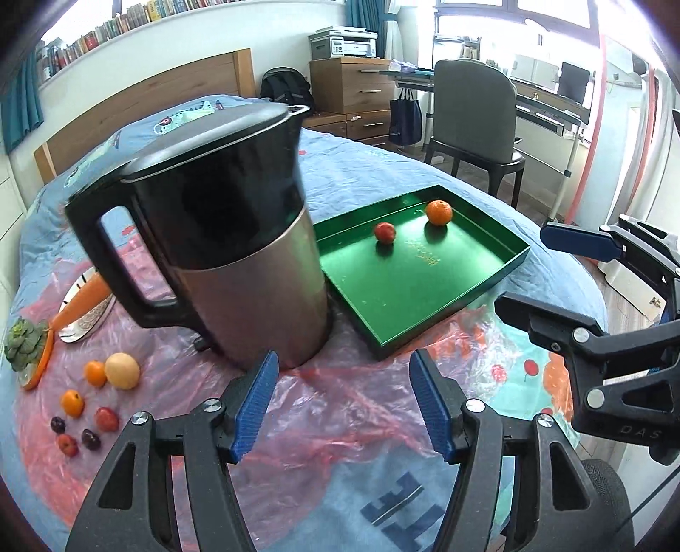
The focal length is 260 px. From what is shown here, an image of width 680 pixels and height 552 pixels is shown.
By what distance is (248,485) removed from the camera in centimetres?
17.5

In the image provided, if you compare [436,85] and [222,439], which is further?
[436,85]

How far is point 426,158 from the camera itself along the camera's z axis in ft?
3.885

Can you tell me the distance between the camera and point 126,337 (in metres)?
0.275

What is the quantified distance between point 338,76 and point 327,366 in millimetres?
1763

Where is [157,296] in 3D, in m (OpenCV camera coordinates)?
(-0.271, 0.015, 0.317)

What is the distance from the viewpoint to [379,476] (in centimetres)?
18.7

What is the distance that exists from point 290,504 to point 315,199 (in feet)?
1.569

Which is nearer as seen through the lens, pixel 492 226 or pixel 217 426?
pixel 217 426

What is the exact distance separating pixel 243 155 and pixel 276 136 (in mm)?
25

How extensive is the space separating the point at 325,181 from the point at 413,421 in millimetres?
497

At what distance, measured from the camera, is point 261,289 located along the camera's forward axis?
0.186 meters

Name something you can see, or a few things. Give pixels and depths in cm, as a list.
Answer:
- shallow green tray (425, 293): 32.2 cm
- chair (472, 128): 87.6 cm
- tall steel-and-black kettle (221, 238): 14.5 cm

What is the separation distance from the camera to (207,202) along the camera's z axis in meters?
0.128

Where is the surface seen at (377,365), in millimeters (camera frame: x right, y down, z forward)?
(36, 79, 251)

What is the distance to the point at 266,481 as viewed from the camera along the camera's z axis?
0.179 meters

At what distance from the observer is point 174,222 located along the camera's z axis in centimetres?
13.0

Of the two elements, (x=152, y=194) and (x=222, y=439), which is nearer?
(x=222, y=439)
